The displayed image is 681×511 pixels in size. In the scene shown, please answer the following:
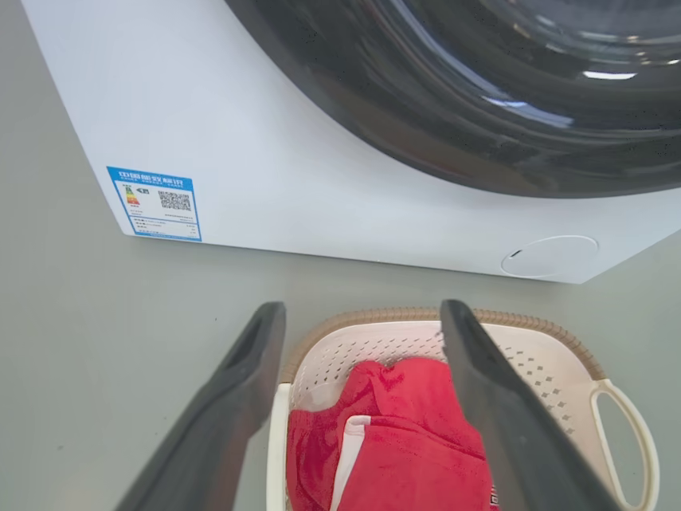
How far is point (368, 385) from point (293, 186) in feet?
0.604

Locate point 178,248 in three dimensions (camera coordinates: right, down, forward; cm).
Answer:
(-17.8, -0.8, 43.4)

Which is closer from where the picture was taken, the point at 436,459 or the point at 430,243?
the point at 436,459

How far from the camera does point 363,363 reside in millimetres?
334

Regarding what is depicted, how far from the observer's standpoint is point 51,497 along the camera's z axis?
303 mm

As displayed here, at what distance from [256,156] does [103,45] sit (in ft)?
0.389

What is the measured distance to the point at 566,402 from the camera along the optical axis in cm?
34.0

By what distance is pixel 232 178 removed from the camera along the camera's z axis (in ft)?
1.108

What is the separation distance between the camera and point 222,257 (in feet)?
1.437

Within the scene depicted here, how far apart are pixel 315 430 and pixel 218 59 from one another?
27.8 centimetres

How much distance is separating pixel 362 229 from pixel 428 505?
248 mm

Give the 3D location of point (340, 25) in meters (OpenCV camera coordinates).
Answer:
(0.000, -0.125, 0.208)

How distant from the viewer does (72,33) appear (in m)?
0.235

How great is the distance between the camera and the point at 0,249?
409 millimetres

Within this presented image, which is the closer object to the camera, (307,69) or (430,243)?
(307,69)

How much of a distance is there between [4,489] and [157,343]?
15.2cm

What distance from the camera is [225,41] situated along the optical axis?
235 millimetres

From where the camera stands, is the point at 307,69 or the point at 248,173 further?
the point at 248,173

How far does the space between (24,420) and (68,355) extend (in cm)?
5.9

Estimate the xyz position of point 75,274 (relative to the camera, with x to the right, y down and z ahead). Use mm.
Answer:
(-269, 20, 404)

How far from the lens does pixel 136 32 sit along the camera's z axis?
23.4 centimetres
